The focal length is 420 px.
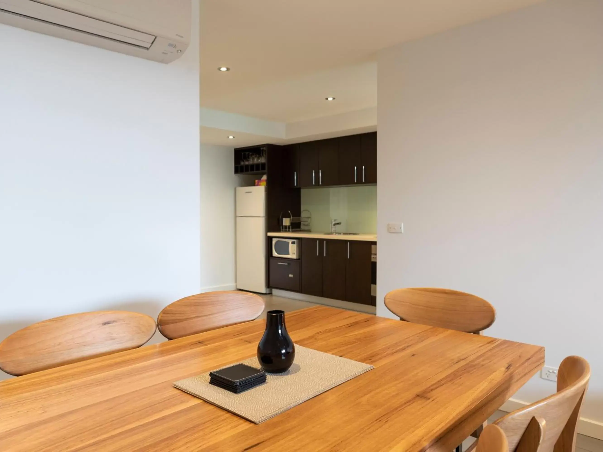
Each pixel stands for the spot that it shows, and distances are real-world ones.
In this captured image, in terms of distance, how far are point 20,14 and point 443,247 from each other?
273 cm

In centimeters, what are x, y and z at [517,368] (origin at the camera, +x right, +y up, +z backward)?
(64, -43, -127)

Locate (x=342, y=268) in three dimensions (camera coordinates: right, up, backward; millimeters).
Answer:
(531, -553, -5454)

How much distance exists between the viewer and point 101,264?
85.7 inches

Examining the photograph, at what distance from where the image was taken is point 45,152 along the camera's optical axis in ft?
6.49

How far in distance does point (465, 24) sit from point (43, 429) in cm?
315

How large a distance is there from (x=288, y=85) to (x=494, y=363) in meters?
3.49

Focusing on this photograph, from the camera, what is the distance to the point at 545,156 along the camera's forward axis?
2.56 metres

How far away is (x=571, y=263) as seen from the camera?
97.7 inches

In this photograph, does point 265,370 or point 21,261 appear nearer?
point 265,370

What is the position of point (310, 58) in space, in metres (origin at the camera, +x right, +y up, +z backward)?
(0.07, 1.38, -3.48)

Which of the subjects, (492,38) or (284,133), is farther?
(284,133)

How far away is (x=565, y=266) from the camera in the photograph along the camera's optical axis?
8.21ft

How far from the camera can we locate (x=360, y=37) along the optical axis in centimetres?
307

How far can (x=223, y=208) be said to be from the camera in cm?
672

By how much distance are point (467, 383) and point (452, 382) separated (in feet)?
0.12

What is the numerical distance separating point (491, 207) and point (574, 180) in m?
0.48

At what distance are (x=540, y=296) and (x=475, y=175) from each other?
86 cm

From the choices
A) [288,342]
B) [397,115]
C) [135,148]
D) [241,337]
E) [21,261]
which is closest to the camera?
[288,342]

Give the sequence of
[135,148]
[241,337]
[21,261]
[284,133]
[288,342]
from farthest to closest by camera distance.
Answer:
[284,133] → [135,148] → [21,261] → [241,337] → [288,342]

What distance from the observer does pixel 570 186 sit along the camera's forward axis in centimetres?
248

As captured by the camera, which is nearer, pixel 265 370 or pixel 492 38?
pixel 265 370

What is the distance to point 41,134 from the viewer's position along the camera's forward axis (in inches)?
77.4
